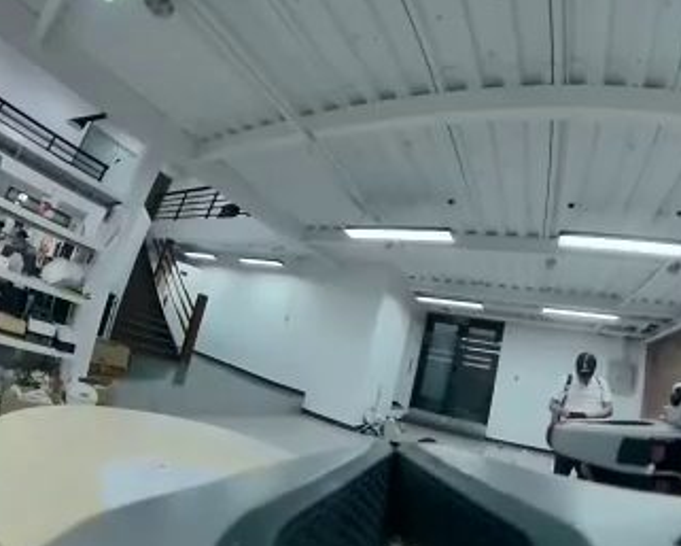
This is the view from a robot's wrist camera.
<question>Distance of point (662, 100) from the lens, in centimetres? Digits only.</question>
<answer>110.7</answer>
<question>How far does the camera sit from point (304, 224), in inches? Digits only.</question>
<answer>191.1</answer>
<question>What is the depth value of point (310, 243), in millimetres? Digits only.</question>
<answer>4879</answer>
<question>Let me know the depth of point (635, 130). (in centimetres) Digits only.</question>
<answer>146.8</answer>
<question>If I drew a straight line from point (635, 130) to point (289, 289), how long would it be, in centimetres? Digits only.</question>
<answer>551.3</answer>
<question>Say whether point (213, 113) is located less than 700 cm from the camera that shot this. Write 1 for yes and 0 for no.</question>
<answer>1</answer>
